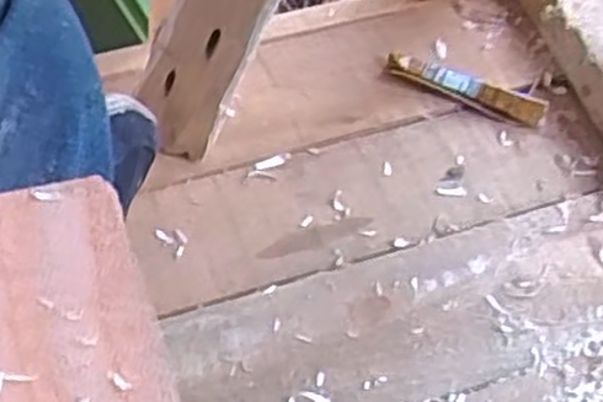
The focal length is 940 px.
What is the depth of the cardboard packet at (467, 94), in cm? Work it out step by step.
Edges: (386, 63), (545, 117)
Physical span ~ 10.7 cm
Apparent span = sqrt((545 - 386)**2 + (117 - 63)**2) = 168 px
Distance = focal length * physical span / apparent span = 940 * 10.7 / 168 = 59.9 cm
